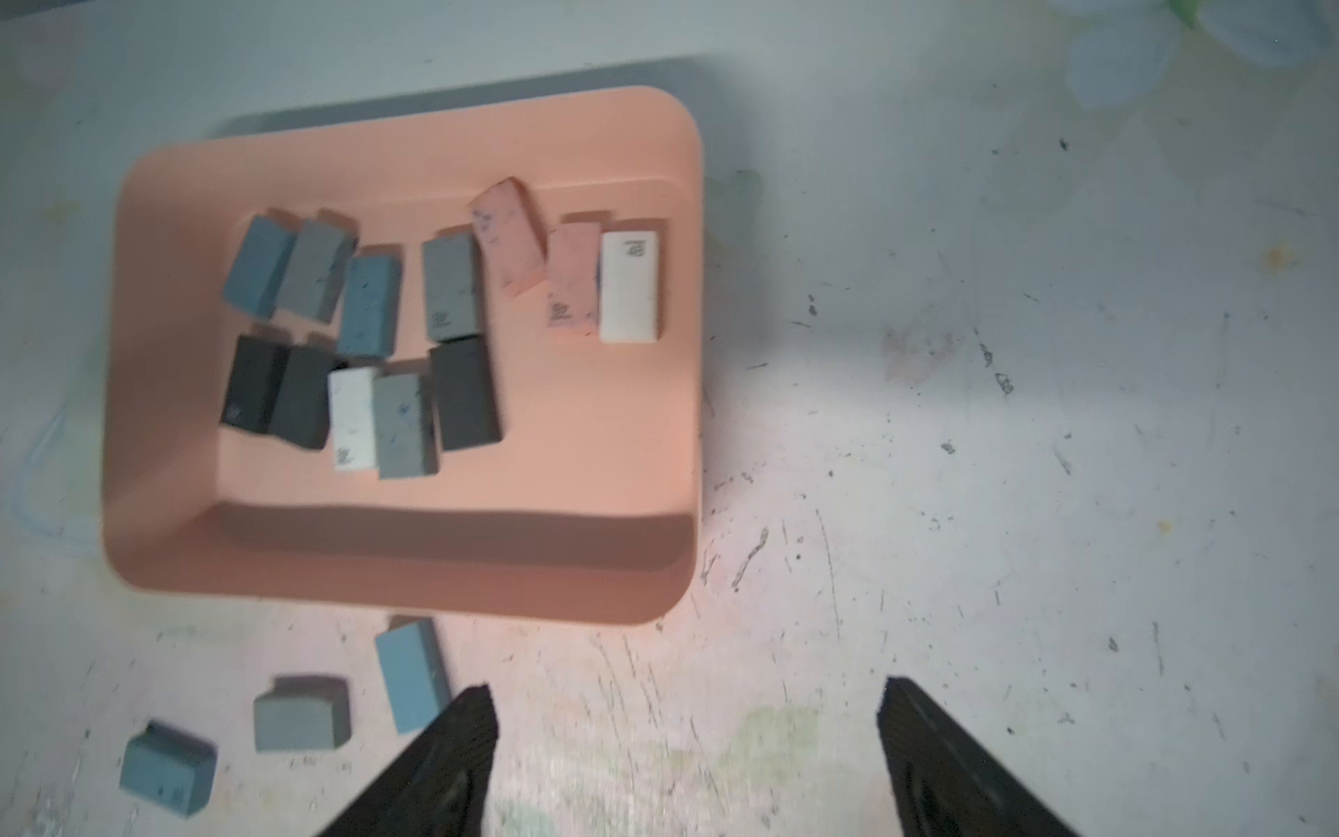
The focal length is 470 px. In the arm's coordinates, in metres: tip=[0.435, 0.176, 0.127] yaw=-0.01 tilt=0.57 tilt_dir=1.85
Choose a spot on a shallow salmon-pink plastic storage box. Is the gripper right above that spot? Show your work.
Shallow salmon-pink plastic storage box: pixel (551, 524)
Where the gripper would land: (723, 577)
Offset right in the image ≈ -0.079 m
Offset up in the image ≈ 0.020 m
Image right, in the arm's axes = (cos(yaw), sin(yaw)) = (cos(-0.01), sin(-0.01)) = (1.000, -0.010)
Image up, in the arm's axes = (-sin(yaw), cos(yaw)) = (0.010, 1.000)
Move = offset right × image right + offset up × image up = -0.079 × (1.000, -0.010) + 0.020 × (0.010, 1.000) = (-0.079, 0.021) m
New position = tip + move = (0.435, 0.176) + (-0.079, 0.021) = (0.356, 0.197) m
Distance to move = √((-0.079)² + 0.021²) = 0.082 m
Lined up (within 0.02 m)? 0.082 ≥ 0.02, so no
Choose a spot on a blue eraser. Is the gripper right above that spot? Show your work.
Blue eraser: pixel (406, 646)
Where the gripper would land: (723, 577)
Offset right in the image ≈ -0.147 m
Offset up in the image ≈ -0.033 m
Image right, in the arm's axes = (cos(yaw), sin(yaw)) = (cos(-0.01), sin(-0.01)) = (1.000, -0.010)
Image up, in the arm's axes = (-sin(yaw), cos(yaw)) = (0.010, 1.000)
Move = offset right × image right + offset up × image up = -0.147 × (1.000, -0.010) + (-0.033) × (0.010, 1.000) = (-0.147, -0.032) m
New position = tip + move = (0.435, 0.176) + (-0.147, -0.032) = (0.288, 0.144) m
Distance to move = √((-0.147)² + (-0.032)²) = 0.150 m
Lined up (within 0.02 m)? 0.150 ≥ 0.02, so no
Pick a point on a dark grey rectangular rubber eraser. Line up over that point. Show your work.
Dark grey rectangular rubber eraser: pixel (462, 376)
Where the gripper would land: (723, 577)
Offset right in the image ≈ -0.118 m
Offset up in the image ≈ 0.083 m
Image right, in the arm's axes = (cos(yaw), sin(yaw)) = (cos(-0.01), sin(-0.01)) = (1.000, -0.010)
Image up, in the arm's axes = (-sin(yaw), cos(yaw)) = (0.010, 1.000)
Move = offset right × image right + offset up × image up = -0.118 × (1.000, -0.010) + 0.083 × (0.010, 1.000) = (-0.117, 0.084) m
New position = tip + move = (0.435, 0.176) + (-0.117, 0.084) = (0.318, 0.260) m
Distance to move = √((-0.117)² + 0.084²) = 0.144 m
Already lined up (within 0.02 m)? 0.144 ≥ 0.02, so no
